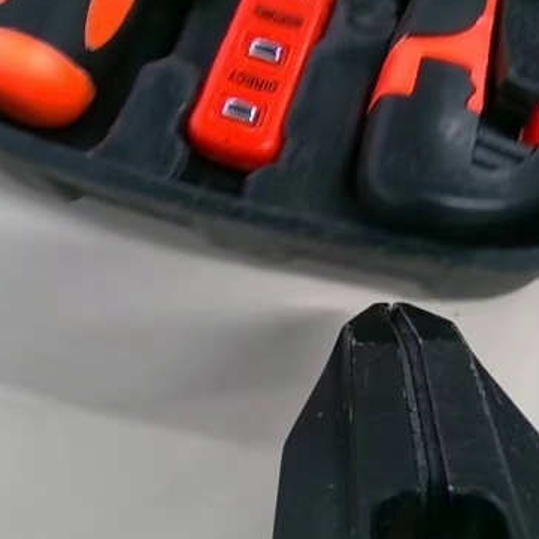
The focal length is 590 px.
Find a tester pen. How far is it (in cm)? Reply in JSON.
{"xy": [273, 38], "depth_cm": 11.9}
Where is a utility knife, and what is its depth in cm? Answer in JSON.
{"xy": [465, 69], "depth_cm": 10.9}
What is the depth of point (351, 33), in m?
0.12
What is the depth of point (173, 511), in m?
0.10
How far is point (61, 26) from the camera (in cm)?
11.1
